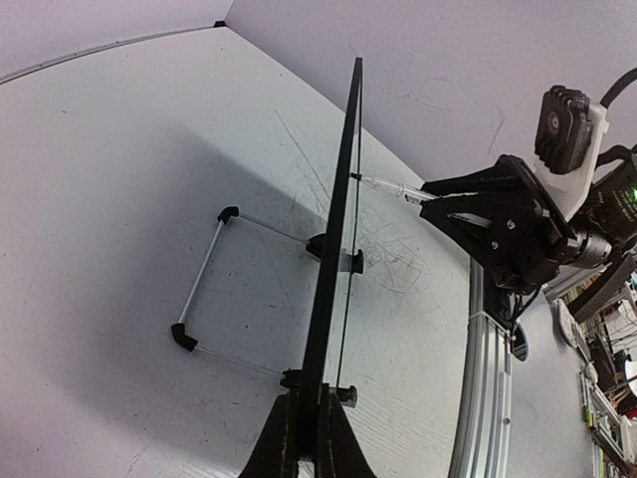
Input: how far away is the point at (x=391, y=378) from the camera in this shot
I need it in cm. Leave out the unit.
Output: 34.4
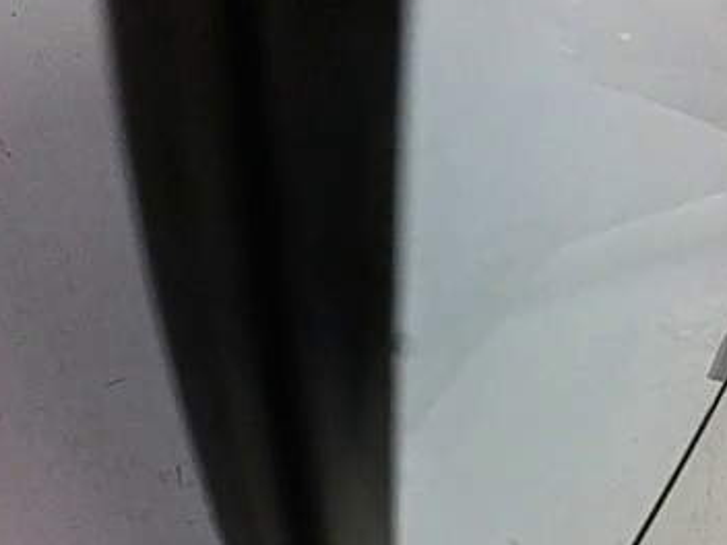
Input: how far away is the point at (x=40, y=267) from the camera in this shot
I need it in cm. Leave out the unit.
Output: 16.3
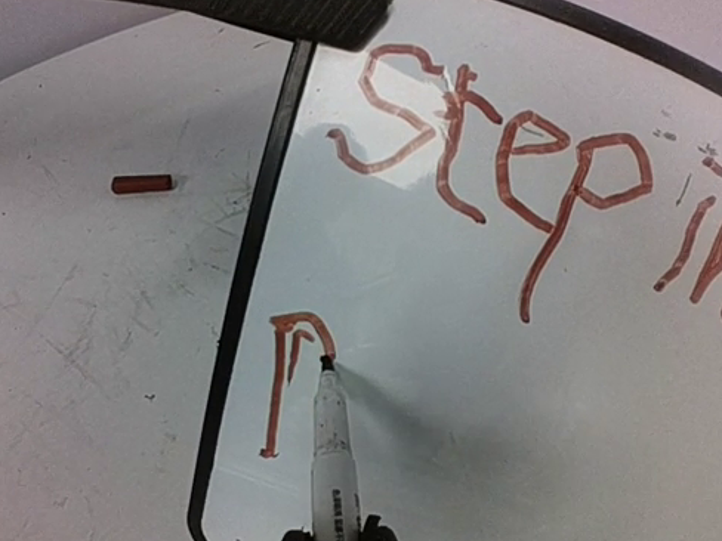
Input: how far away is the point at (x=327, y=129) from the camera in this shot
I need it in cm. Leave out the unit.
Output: 12.0
